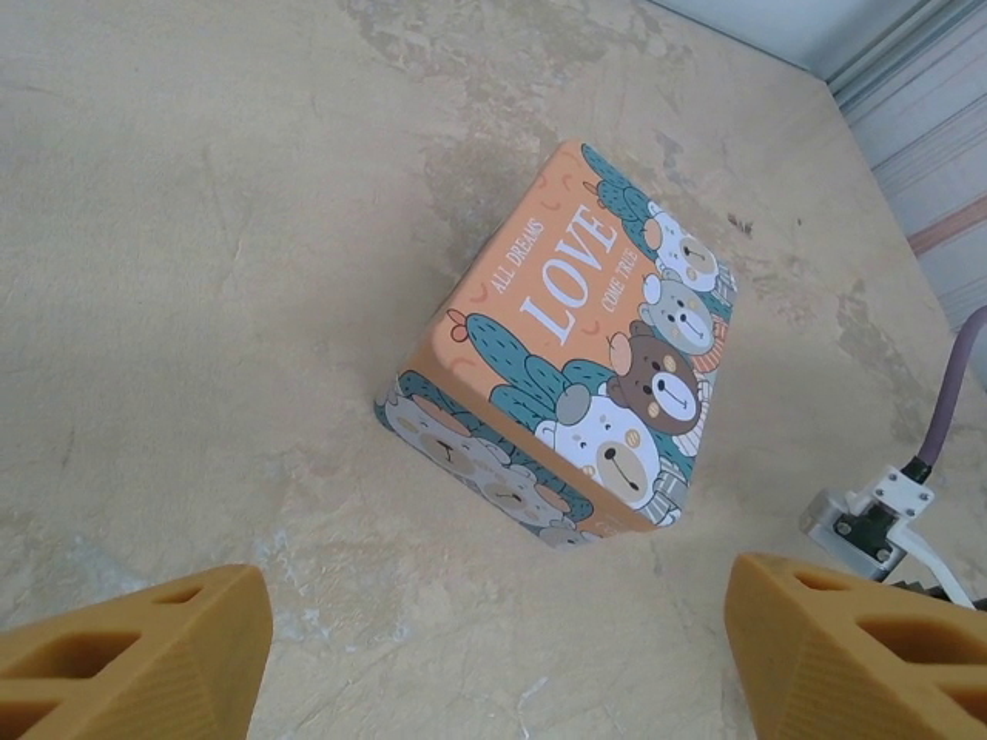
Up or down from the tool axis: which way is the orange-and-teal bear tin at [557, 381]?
Down
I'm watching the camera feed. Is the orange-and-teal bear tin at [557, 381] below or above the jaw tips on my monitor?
Above
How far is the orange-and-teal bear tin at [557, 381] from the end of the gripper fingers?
About 15.7 centimetres
